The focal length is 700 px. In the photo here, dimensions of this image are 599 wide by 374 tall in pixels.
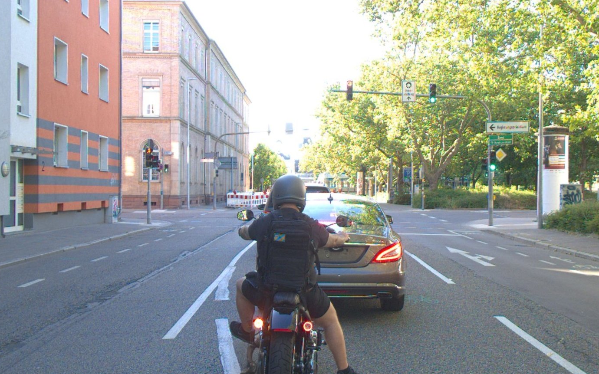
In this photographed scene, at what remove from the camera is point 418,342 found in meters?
6.97

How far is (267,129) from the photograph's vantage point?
52.2 m

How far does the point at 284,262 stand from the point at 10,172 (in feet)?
55.1

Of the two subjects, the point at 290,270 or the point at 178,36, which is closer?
the point at 290,270

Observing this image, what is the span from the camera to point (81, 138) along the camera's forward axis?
26176 mm

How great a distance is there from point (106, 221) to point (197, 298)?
2092 centimetres

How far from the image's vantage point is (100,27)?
1118 inches

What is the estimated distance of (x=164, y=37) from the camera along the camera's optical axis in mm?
48468

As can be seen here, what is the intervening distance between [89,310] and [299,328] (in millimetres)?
5484

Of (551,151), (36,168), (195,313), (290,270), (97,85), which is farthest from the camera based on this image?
(551,151)

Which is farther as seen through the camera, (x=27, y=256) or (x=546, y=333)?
(x=27, y=256)

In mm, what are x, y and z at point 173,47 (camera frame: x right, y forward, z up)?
(-8643, 48465, 9114)

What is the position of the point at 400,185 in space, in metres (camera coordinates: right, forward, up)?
(11.19, 77.08, 0.16)

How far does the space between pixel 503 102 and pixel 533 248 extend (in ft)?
106

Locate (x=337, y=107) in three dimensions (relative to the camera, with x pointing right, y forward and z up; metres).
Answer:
(4.15, 75.32, 8.14)

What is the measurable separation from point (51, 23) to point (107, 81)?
6676mm

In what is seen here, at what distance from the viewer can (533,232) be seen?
2424 cm

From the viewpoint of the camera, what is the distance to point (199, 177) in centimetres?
5736

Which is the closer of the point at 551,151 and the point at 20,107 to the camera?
the point at 20,107

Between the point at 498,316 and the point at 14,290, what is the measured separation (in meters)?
7.30

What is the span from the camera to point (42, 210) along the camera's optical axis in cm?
2236

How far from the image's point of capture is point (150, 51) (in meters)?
48.6

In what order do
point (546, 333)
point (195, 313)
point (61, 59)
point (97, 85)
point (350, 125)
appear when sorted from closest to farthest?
point (546, 333)
point (195, 313)
point (61, 59)
point (97, 85)
point (350, 125)
